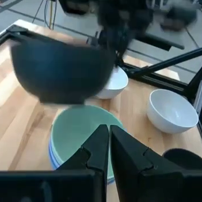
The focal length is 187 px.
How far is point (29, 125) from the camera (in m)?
0.45
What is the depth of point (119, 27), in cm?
24.8
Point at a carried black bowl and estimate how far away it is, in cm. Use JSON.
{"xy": [61, 67], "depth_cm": 21.1}
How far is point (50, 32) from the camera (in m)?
0.80
